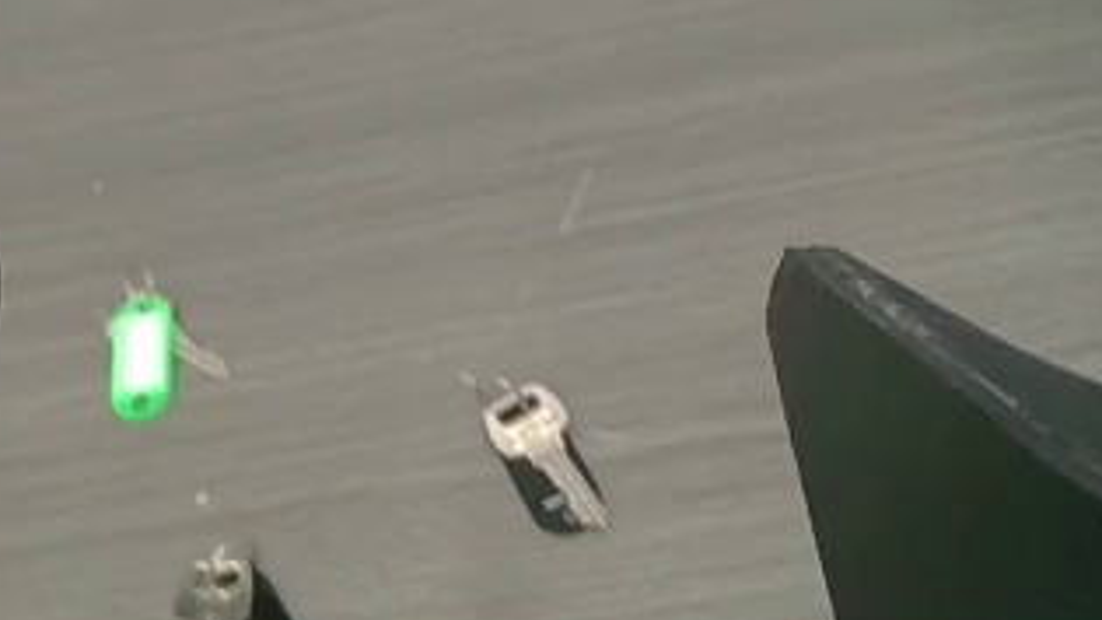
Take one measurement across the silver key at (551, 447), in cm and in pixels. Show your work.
Actual size ≈ 4.7 cm
Opposite edges: (495, 391), (599, 495)
Apparent size = sqrt((599 - 495)^2 + (495 - 391)^2) = 147 px
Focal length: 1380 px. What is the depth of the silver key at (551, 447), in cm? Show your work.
Distance = focal length * actual size / apparent size = 1380 * 4.7 / 147 = 44.1 cm
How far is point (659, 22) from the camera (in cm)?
54.3
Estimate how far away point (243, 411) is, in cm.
45.7
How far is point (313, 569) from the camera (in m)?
0.414
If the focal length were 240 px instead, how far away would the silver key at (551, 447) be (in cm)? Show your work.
Distance = focal length * actual size / apparent size = 240 * 4.7 / 147 = 7.7 cm
